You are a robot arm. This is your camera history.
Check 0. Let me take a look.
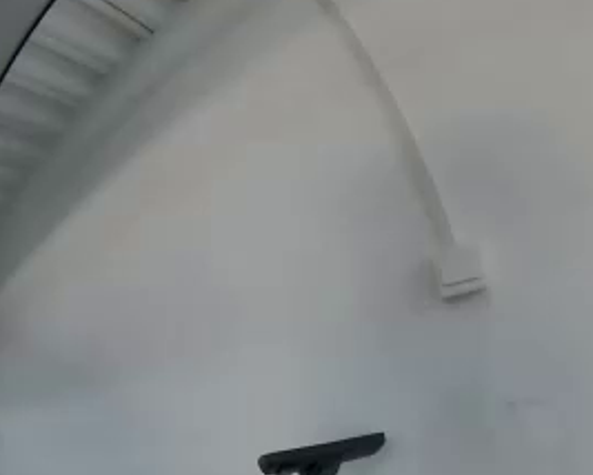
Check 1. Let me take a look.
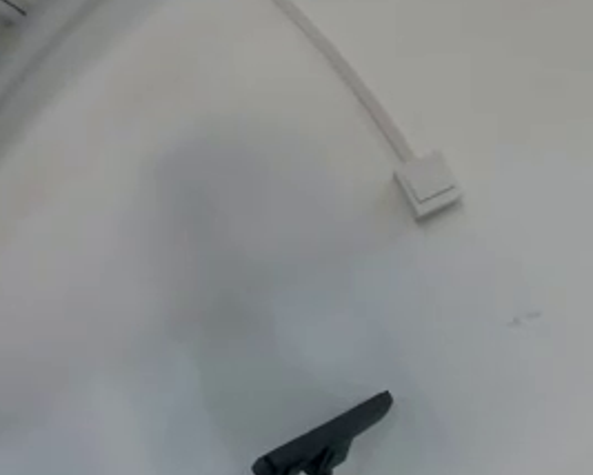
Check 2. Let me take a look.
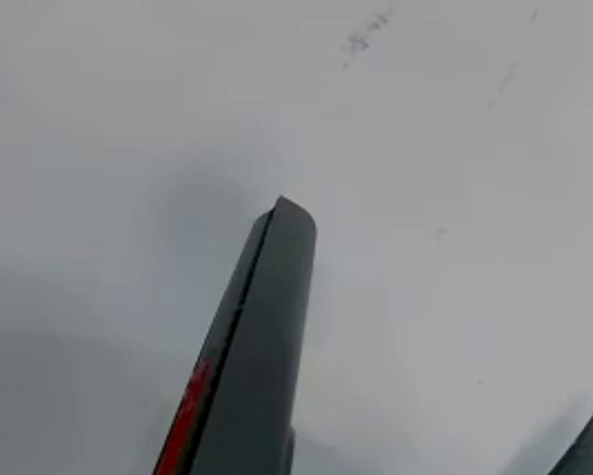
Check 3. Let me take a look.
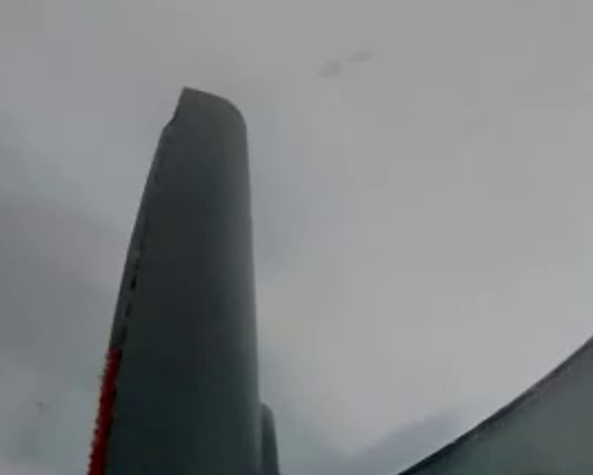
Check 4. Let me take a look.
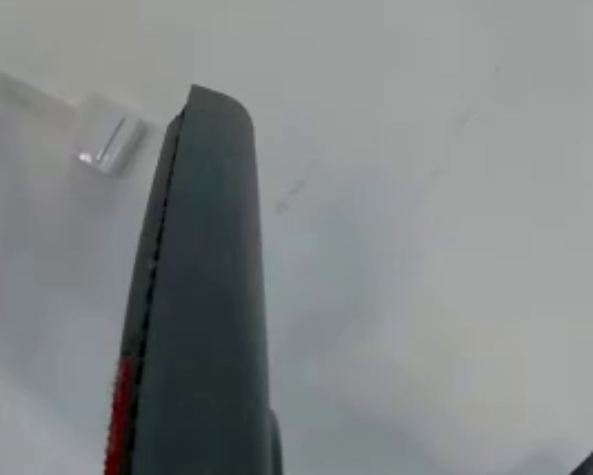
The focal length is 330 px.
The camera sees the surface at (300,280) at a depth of 519 mm.
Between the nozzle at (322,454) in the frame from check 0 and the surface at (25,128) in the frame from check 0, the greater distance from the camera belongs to the surface at (25,128) in the frame from check 0.
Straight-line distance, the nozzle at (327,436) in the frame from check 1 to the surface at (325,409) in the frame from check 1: 160 mm.
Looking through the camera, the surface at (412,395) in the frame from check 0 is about 645 mm away.
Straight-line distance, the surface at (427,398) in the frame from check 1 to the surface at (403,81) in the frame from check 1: 585 mm.
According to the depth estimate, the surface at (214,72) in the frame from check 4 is 479 mm from the camera.
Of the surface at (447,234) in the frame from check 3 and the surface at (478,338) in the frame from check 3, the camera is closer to the surface at (447,234) in the frame from check 3.
